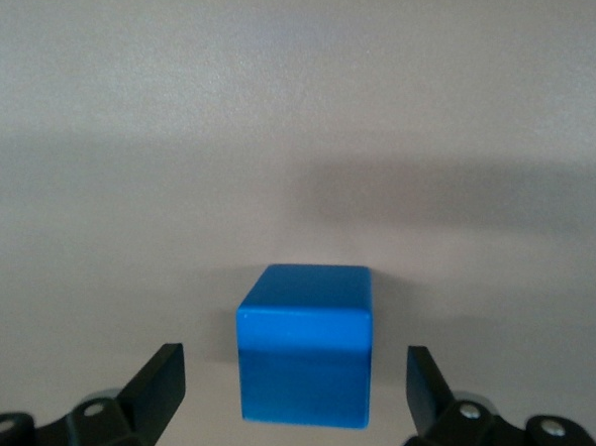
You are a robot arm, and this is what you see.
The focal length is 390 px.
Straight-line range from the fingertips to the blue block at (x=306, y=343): 1.2 in.
